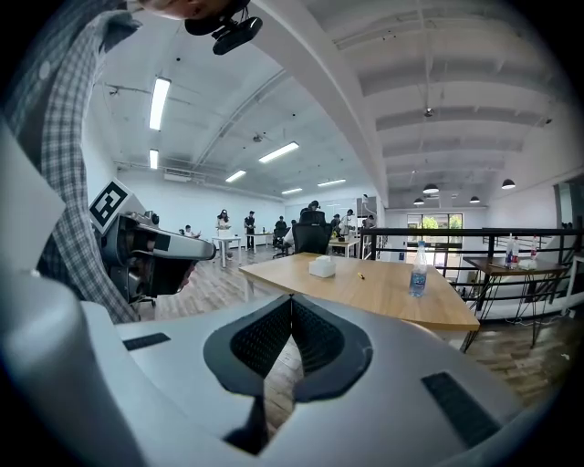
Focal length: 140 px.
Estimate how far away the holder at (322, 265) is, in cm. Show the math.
Physical size: about 15.5 cm
Edges: (308, 266), (335, 266)
Size in pixels = 335 - 308 = 27 px
Depth = focal length * physical size / size in pixels = 140 * 15.5 / 27 = 80.4 cm
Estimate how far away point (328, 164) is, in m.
5.365
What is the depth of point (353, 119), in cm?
112.1
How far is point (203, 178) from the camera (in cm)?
469.4
